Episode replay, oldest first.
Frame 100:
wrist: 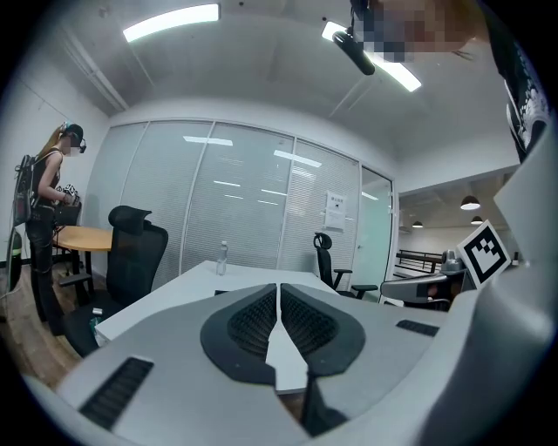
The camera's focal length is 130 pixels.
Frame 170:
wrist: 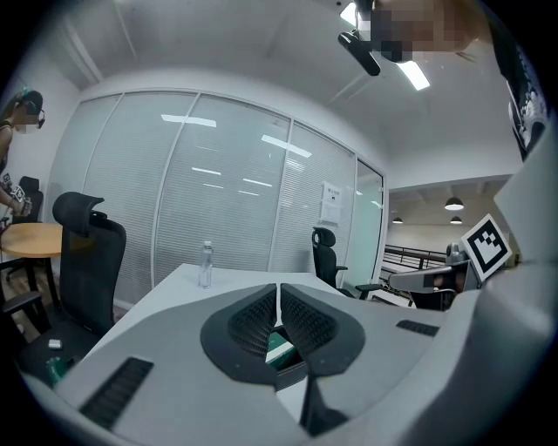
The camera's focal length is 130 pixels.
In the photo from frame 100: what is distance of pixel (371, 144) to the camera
1.87m or so.
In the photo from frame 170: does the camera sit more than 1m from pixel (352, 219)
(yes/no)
yes
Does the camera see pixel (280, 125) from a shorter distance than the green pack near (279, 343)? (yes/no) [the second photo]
no
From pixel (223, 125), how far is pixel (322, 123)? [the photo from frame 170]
The distance is about 1.29m.
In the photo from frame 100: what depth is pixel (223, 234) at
That's 1.36m.
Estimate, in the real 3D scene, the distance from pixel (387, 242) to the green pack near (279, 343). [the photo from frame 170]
Just about 4.91m.
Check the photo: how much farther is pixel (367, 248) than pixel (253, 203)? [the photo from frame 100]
About 0.32m further away.
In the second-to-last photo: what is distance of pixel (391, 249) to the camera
Around 1.86m.
